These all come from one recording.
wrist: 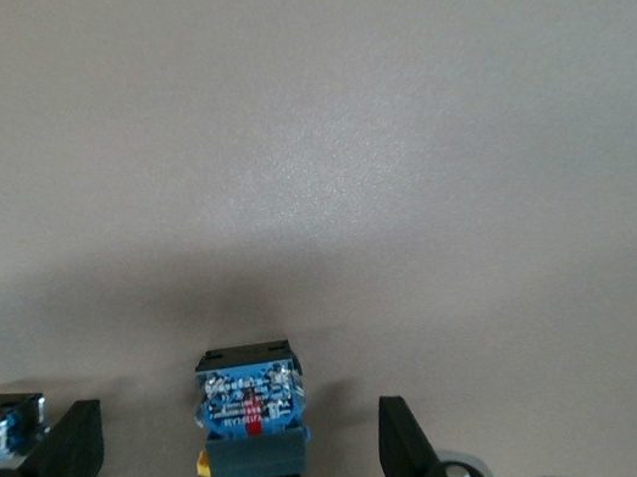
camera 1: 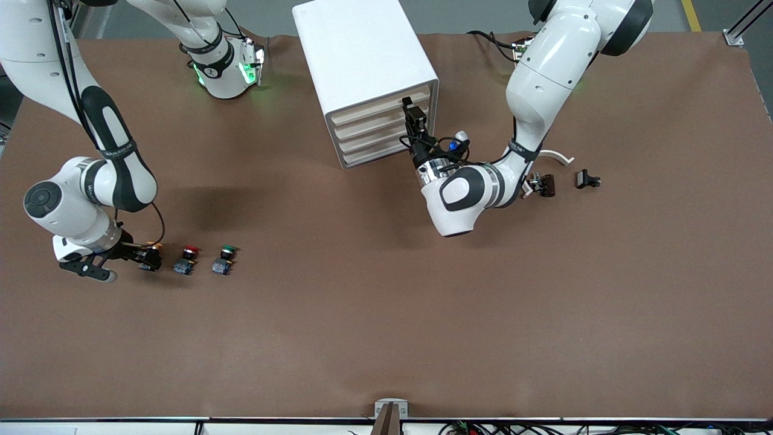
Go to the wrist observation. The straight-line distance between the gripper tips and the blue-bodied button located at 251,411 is 7 millimetres.
